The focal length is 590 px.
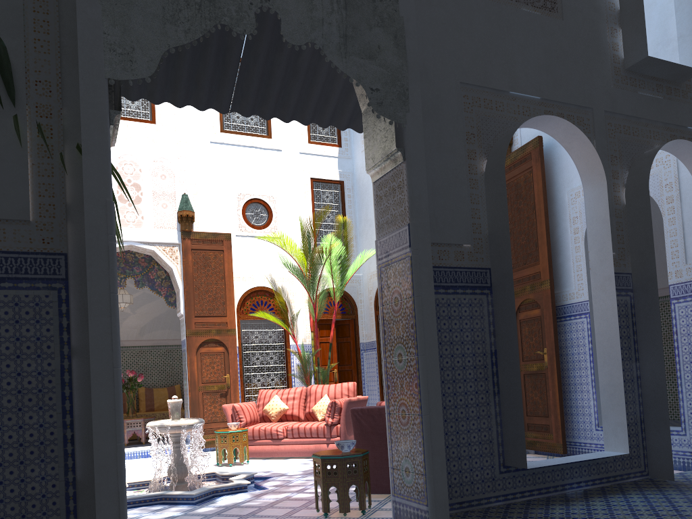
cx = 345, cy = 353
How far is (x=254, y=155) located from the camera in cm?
725

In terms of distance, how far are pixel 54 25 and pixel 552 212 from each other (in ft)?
12.3

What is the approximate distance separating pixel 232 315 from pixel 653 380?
4835 millimetres

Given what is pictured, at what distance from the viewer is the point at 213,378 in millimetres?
6788

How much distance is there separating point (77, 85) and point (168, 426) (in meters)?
2.47

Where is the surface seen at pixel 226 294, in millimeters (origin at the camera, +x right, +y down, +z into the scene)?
(-1398, -685, 6901)

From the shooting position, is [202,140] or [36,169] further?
[202,140]

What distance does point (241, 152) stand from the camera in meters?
7.18

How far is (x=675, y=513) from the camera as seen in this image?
2.38 metres

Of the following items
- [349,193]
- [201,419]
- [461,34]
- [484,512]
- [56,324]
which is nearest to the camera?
[56,324]

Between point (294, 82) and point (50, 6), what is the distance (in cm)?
124

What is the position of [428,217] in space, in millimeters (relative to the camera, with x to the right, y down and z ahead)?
(324, -536, 2336)

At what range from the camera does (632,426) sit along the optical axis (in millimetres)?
3140

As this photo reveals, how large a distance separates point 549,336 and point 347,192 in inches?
159

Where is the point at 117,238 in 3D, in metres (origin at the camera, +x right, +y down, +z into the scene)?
(-0.95, -0.47, 2.46)

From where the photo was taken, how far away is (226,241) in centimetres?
695

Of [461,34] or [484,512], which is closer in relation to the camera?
[484,512]

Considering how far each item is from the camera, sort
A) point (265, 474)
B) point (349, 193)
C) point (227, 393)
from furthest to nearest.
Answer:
1. point (349, 193)
2. point (227, 393)
3. point (265, 474)

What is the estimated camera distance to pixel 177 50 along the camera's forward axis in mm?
2746

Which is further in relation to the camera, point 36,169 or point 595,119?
point 595,119

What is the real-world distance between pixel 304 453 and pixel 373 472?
2163 millimetres

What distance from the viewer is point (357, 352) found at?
767 cm

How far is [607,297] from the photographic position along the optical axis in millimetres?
2996
